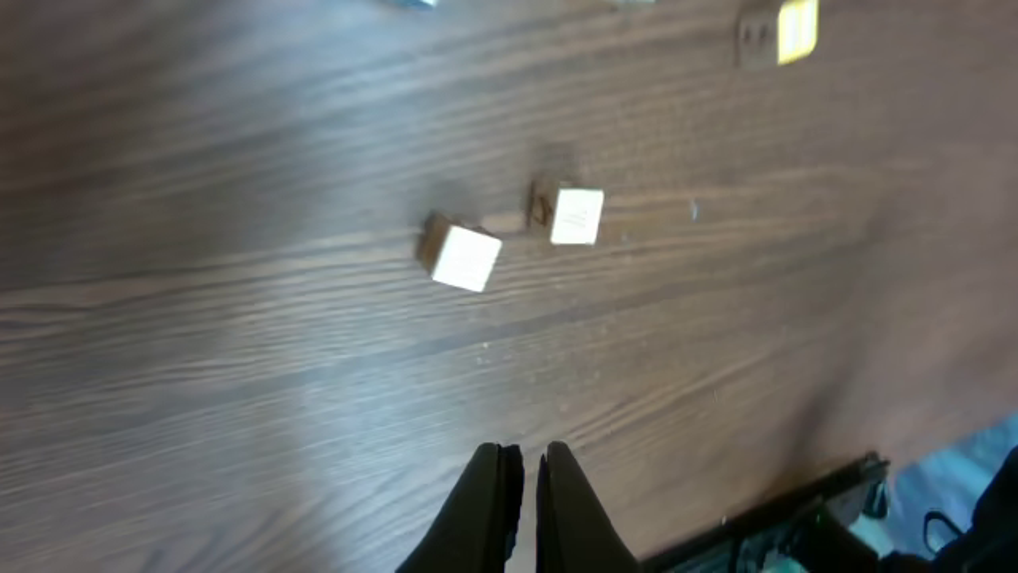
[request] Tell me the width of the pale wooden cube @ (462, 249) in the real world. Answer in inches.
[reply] The pale wooden cube @ (462, 249): about 1.6 in.
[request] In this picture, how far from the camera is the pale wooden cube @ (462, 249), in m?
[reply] Approximately 0.262 m.
